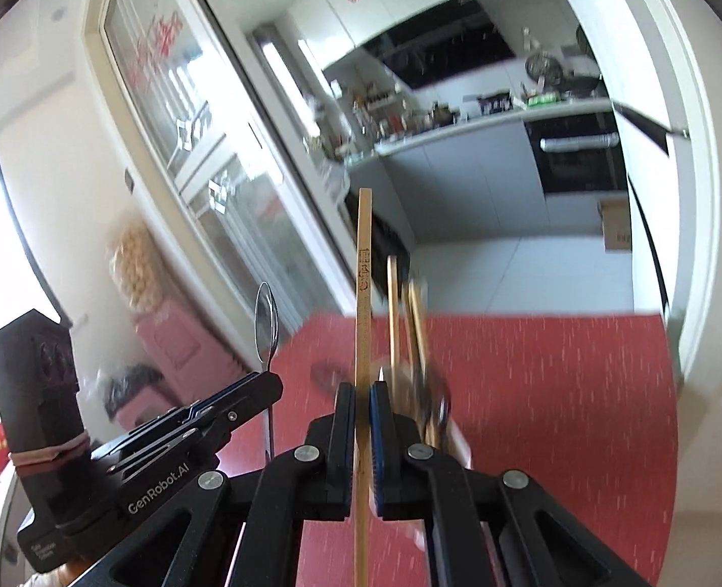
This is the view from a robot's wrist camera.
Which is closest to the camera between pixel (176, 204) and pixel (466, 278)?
pixel (176, 204)
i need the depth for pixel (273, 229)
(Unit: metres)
0.80
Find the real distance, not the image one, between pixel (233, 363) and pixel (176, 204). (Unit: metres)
0.87
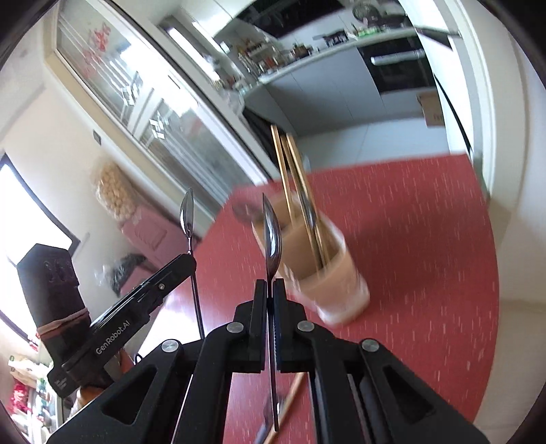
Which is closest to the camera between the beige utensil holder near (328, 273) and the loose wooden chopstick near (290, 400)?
beige utensil holder
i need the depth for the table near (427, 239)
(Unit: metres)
0.25
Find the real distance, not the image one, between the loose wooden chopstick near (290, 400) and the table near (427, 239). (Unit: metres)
0.30
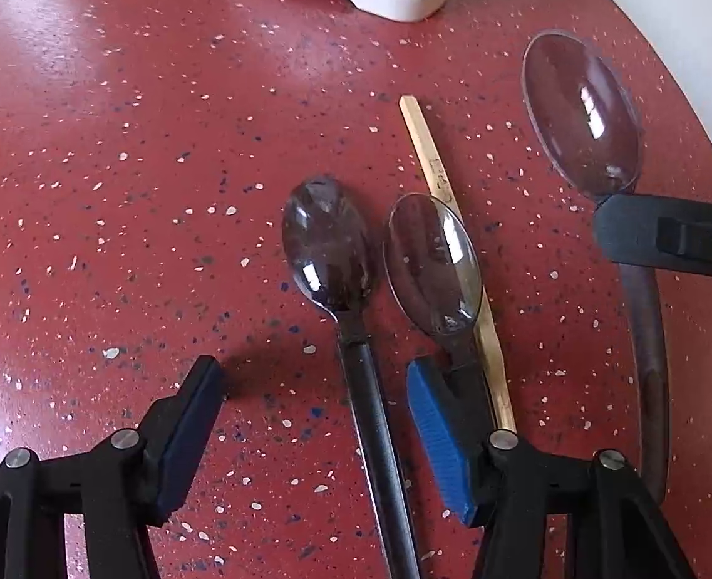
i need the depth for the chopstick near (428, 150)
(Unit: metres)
0.15
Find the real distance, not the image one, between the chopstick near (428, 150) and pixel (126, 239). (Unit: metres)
0.12
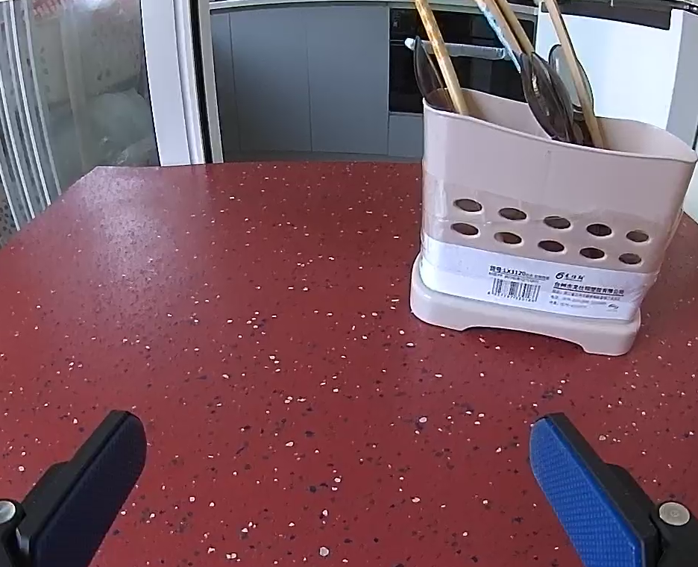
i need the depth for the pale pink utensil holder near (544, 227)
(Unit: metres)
0.22
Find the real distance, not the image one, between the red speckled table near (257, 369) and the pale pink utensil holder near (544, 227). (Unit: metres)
0.17
